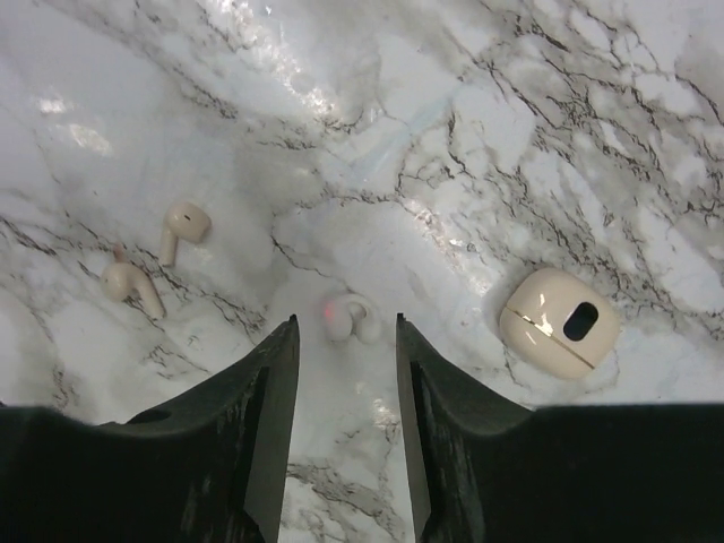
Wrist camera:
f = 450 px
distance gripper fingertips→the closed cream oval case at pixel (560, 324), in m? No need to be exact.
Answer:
0.11
